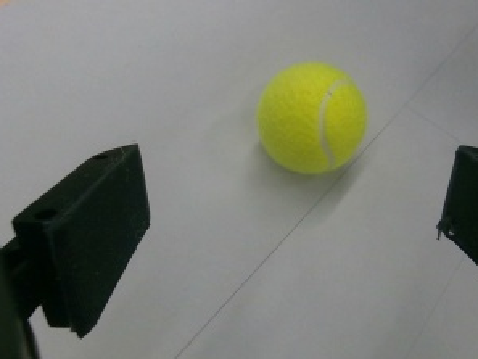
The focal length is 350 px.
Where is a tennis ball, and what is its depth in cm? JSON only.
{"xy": [313, 105], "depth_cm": 18.4}
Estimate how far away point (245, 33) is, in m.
0.300
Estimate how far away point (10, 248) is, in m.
0.065
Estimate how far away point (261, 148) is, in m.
0.240
